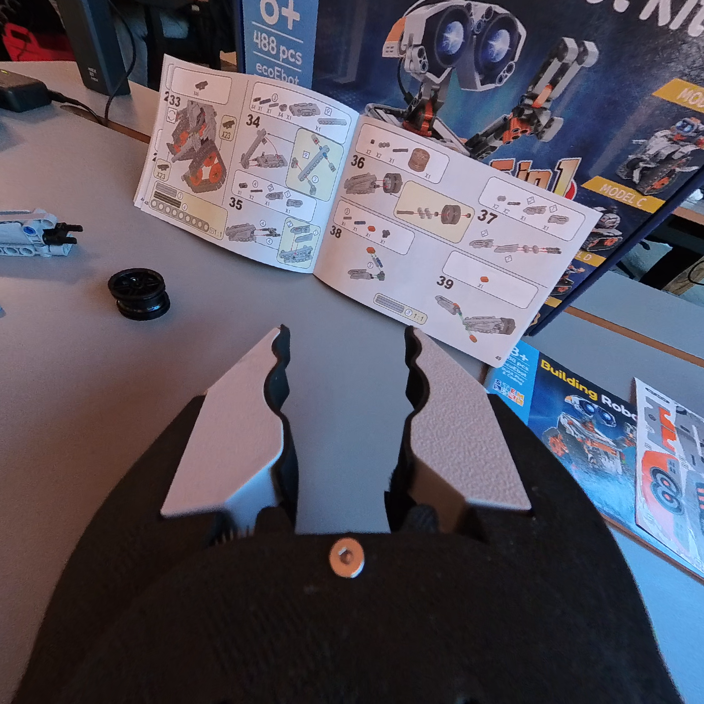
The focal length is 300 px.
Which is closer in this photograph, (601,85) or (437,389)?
(437,389)

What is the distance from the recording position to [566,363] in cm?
27.7

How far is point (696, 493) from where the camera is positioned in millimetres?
211

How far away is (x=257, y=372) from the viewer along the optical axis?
101 mm

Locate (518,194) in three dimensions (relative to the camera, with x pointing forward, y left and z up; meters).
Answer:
(0.205, -0.116, 0.109)

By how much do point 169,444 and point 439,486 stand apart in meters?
0.067

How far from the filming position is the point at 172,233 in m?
0.264

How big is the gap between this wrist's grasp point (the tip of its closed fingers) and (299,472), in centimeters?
8.3

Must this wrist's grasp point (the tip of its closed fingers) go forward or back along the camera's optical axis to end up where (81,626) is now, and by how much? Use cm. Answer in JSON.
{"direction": "back", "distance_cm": 10.7}

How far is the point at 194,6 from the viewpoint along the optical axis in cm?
181.1

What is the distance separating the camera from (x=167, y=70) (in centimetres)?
25.1

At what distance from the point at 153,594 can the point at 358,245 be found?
23.4 centimetres

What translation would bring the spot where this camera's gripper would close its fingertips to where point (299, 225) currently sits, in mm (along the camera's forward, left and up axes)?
(88, 41, 90)

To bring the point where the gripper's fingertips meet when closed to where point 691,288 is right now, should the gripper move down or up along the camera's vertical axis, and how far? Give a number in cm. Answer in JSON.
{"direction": "up", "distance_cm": 40.3}

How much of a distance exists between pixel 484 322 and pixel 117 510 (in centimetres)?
24.0

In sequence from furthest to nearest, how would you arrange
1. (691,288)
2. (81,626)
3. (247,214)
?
(691,288), (247,214), (81,626)

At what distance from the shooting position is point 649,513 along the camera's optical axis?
192mm

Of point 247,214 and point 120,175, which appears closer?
point 247,214

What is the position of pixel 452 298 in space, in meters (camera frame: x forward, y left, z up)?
(0.236, -0.080, 0.043)

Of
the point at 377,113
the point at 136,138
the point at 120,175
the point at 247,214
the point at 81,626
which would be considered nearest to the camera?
the point at 81,626

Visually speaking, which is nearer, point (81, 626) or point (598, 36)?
point (81, 626)

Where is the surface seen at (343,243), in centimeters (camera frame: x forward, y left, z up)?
(24.5, 0.7, 9.0)

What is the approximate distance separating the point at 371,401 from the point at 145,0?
2406 millimetres

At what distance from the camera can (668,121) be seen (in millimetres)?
163

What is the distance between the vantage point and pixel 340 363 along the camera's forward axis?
214 millimetres

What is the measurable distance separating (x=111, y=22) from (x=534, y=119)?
0.562 metres

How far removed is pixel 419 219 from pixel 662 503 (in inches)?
10.13
